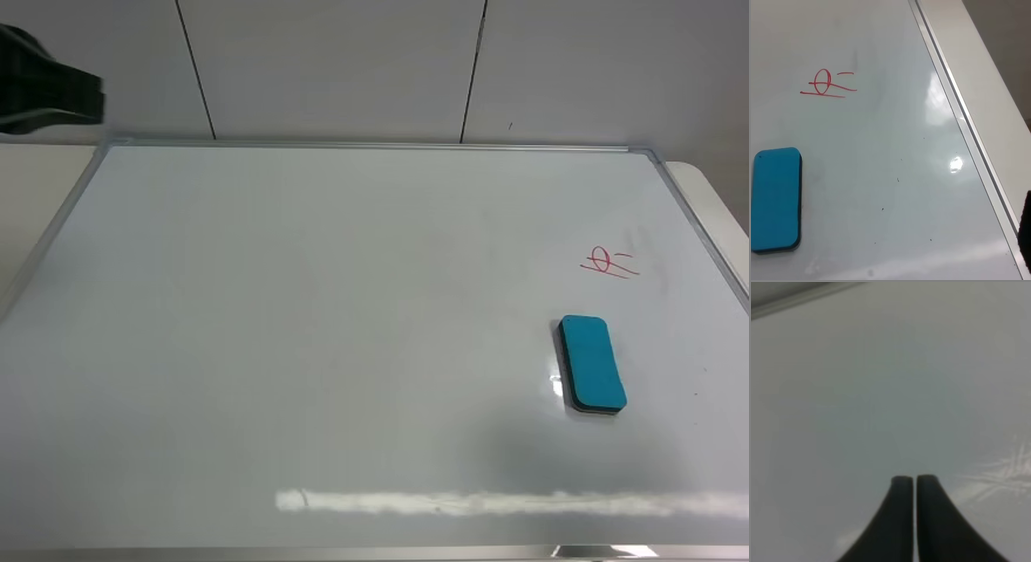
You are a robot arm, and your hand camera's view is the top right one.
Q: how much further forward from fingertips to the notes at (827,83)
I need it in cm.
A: About 38.2 cm.
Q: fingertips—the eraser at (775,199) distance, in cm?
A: About 27.3 cm.
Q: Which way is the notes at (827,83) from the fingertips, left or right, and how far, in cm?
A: 4.4 cm left.
